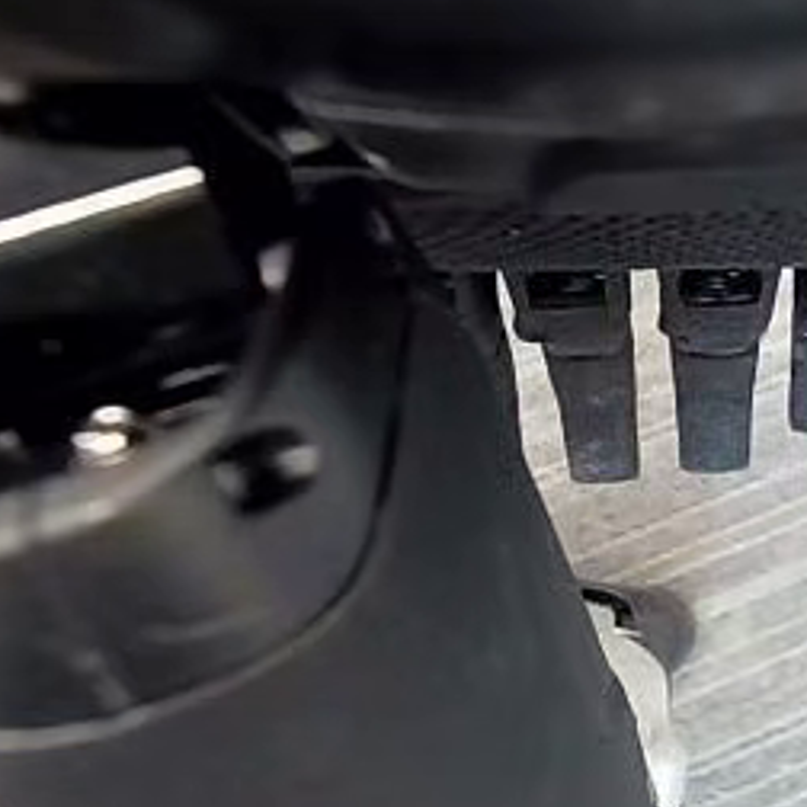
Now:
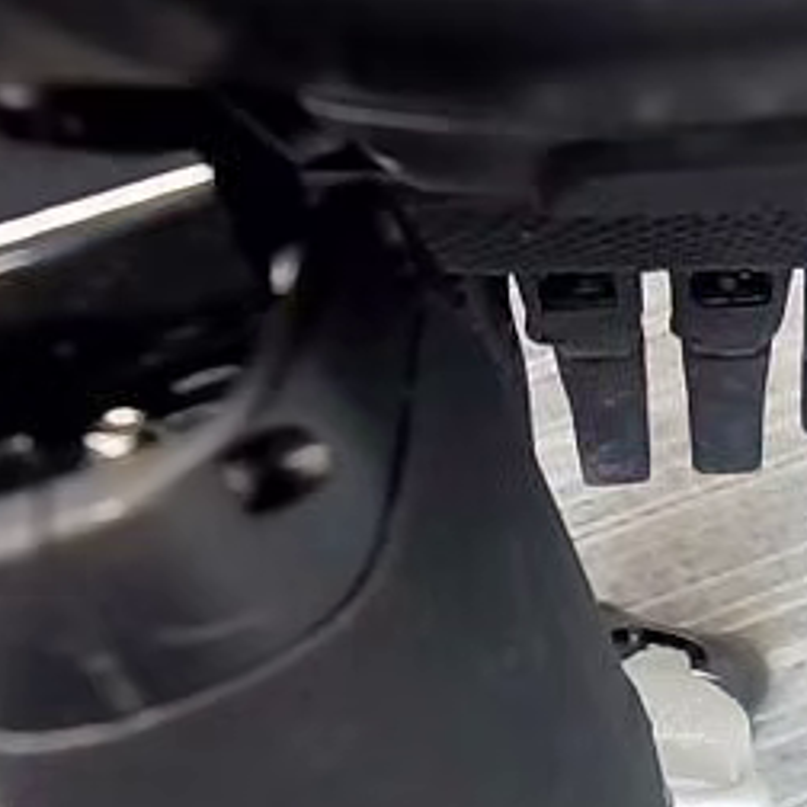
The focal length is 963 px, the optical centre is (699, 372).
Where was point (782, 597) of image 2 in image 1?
[707, 548]
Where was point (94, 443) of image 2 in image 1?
on the gripper
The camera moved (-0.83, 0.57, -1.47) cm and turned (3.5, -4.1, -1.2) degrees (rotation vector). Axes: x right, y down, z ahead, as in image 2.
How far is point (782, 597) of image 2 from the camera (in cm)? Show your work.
In image 1: (707, 548)
Lens distortion: small
Without the rotation = (707, 548) rotated by (-3.5, 4.1, 1.2) degrees = (772, 611)
Disparity in y = 611 - 597 = 14 px
Pixels from centre = 611 - 372 = 239 px
Depth = (focal length × move down - pixels from centre × move ahead) / disparity = (963 × 0.57 - 239 × (-1.47)) / 14 = (548.91 - (-351.33)) / 14 = 900.24 / 14 = 64.3 cm
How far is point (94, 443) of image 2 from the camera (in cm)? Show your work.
In image 1: it moves with the camera, so can't triangulate
Estimated depth ≈ 5.8 cm
